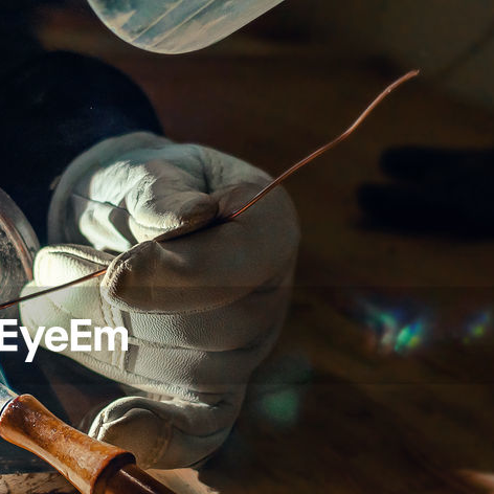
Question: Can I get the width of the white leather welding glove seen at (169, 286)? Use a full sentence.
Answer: The width across the white leather welding glove seen at (169, 286) works out to 12.2 centimeters.

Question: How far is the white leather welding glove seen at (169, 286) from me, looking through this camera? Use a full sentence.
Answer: The picture puts the white leather welding glove seen at (169, 286) at a depth of 44.2 centimeters.

